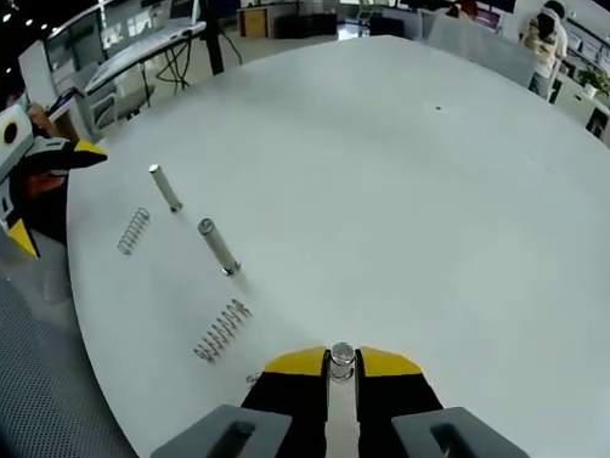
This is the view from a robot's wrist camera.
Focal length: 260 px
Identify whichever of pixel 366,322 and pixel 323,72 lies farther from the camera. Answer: Pixel 323,72
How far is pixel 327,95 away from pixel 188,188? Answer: 28.2 centimeters
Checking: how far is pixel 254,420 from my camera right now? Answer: 5.4 centimeters
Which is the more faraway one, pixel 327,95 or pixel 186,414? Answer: Pixel 327,95
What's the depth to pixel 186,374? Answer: 15.4 centimeters
